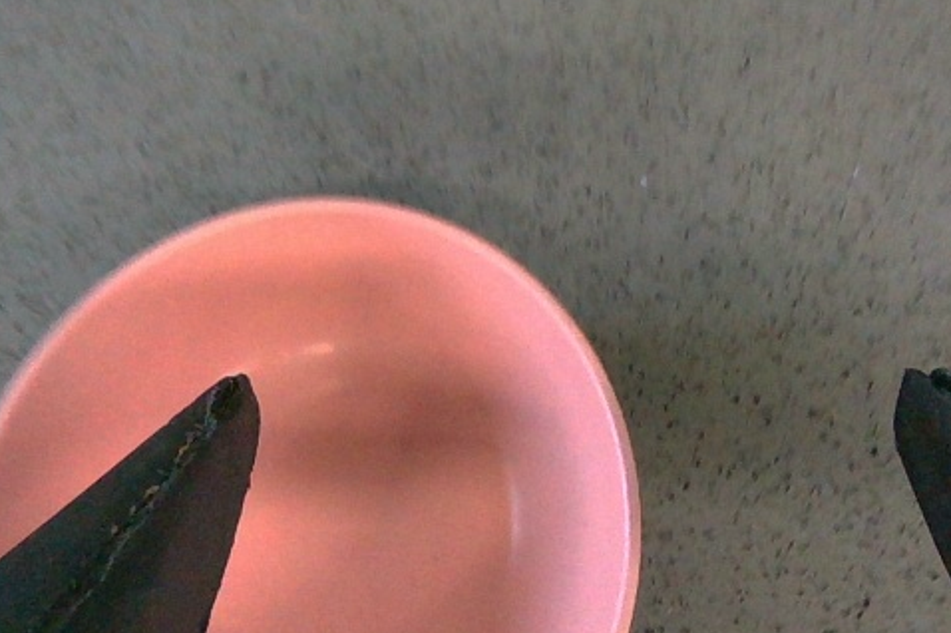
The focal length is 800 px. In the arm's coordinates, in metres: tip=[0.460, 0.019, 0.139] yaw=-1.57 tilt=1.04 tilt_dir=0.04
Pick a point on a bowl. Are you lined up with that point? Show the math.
Bowl: at (349, 325)
Where the gripper would land if it went straight down: (546, 517)
Offset right in the picture ~ -0.050 m
Offset up in the picture ~ 0.045 m
Picture right, in the arm's axes = (cos(yaw), sin(yaw)) = (cos(-1.57), sin(-1.57)) = (0.001, -1.000)
Picture up, in the arm's axes = (-sin(yaw), cos(yaw)) = (1.000, 0.001)
Move = offset right * picture right + offset up * picture up = -0.050 * (0.001, -1.000) + 0.045 * (1.000, 0.001) = (0.045, 0.050) m
Target = tip + move = (0.460, 0.019) + (0.045, 0.050) = (0.505, 0.069) m
Distance to move = sqrt(0.045**2 + 0.050**2) = 0.067 m
Lined up (within 0.02 m)? 0.067 >= 0.02, so no
